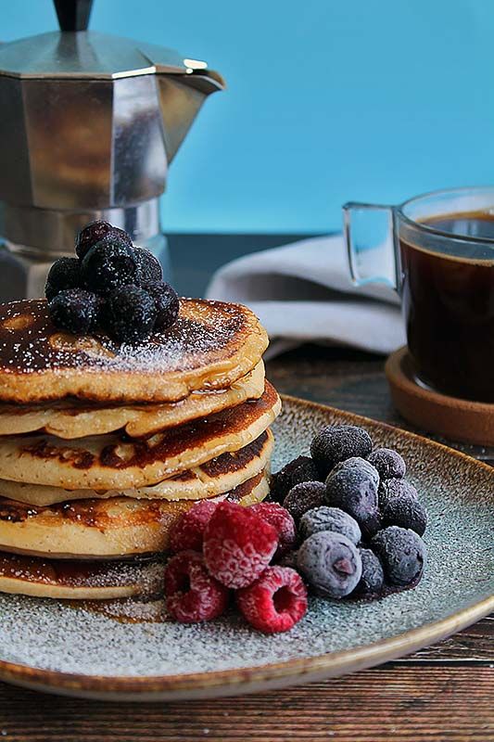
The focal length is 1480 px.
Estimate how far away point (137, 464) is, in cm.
39.8
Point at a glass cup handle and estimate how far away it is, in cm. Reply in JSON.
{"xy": [372, 244], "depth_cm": 58.6}
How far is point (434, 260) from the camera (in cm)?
52.2
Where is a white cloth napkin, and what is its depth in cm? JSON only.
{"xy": [314, 296], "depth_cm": 63.4}
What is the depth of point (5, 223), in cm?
58.1
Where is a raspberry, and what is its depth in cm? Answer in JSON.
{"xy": [237, 544], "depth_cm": 38.2}
